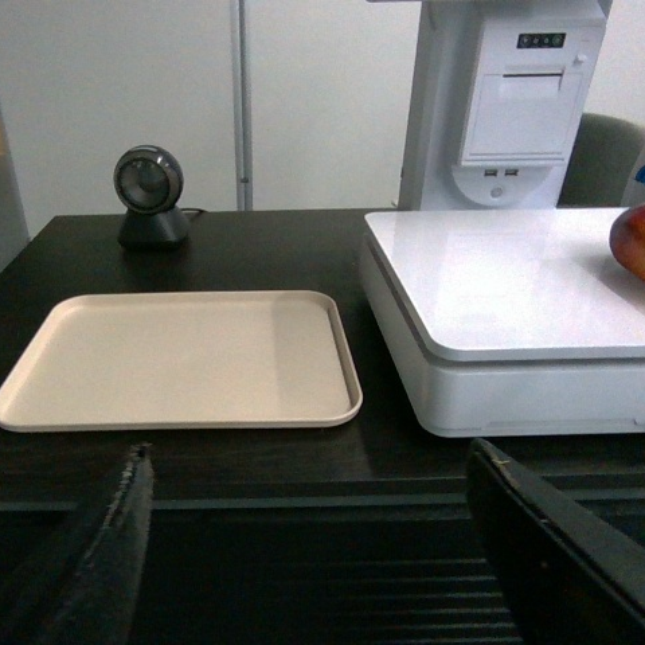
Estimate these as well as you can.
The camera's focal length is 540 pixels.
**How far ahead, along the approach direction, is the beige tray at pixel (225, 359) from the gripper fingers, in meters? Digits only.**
0.348

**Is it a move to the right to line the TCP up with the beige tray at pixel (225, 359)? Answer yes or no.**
no

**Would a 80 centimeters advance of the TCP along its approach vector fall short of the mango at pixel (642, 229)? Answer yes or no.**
no

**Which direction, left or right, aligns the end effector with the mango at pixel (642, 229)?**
right

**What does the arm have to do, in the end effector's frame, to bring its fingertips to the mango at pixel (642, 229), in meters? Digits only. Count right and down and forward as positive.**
0.289, 0.071, 0.318

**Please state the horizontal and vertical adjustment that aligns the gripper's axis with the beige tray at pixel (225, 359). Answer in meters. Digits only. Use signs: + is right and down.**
-0.036, 0.208

